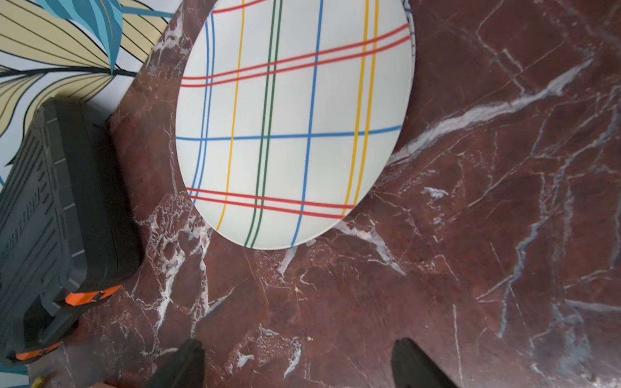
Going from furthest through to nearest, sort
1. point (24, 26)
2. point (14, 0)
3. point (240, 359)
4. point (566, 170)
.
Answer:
point (24, 26)
point (14, 0)
point (240, 359)
point (566, 170)

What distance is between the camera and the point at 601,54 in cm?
15.6

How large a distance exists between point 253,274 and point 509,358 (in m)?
0.205

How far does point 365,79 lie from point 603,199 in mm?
156

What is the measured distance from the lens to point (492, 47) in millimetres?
180

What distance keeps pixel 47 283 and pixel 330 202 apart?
386 millimetres

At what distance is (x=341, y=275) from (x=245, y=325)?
0.392 feet

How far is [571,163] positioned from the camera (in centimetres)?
15.8

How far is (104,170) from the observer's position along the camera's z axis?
361mm

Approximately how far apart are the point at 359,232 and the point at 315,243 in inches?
1.64

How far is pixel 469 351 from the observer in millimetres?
173

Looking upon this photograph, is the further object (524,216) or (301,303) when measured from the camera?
(301,303)

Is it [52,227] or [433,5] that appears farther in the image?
[52,227]

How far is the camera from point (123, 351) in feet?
1.194

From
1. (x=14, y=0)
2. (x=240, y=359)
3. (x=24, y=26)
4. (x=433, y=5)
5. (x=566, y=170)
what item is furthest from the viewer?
(x=24, y=26)

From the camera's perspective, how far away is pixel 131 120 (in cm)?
38.6

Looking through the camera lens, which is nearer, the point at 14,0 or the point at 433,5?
the point at 433,5

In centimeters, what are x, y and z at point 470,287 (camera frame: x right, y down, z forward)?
(10.4, 5.7, 17.6)

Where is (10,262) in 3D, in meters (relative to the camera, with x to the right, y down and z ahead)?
(-0.495, 0.105, 0.399)

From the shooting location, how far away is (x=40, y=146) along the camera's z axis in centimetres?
35.2

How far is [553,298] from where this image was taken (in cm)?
15.7

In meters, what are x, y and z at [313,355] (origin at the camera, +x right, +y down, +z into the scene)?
(0.002, 0.132, 0.224)

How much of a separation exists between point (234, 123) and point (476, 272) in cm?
24.1
